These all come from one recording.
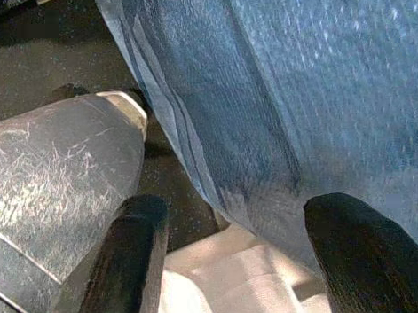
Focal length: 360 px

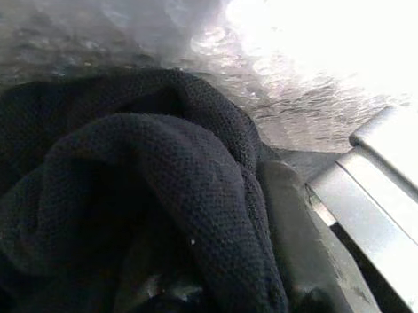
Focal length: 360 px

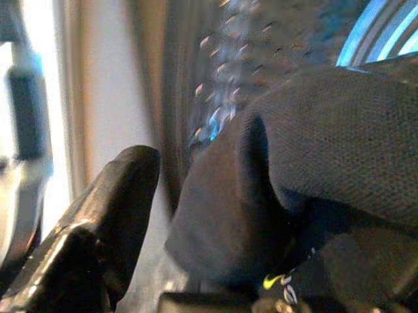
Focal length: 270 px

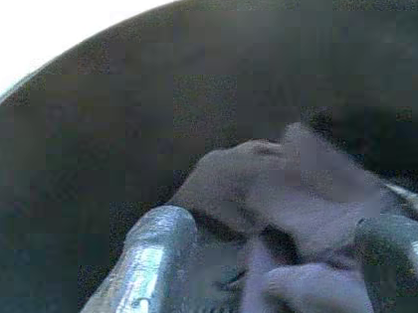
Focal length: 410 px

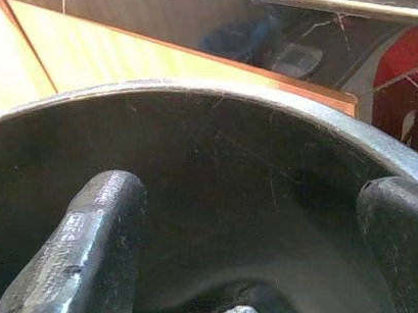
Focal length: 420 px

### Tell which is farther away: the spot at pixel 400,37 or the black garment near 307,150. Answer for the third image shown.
The spot at pixel 400,37.

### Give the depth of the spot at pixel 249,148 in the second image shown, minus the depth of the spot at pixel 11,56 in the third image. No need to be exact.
-11 centimeters.

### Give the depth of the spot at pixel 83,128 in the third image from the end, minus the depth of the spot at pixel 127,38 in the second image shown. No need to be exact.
13 centimeters.

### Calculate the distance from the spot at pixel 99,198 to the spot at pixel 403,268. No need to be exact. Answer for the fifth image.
Approx. 6 centimeters.

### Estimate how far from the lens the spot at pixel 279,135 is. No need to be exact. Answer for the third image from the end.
Approx. 7 centimeters.

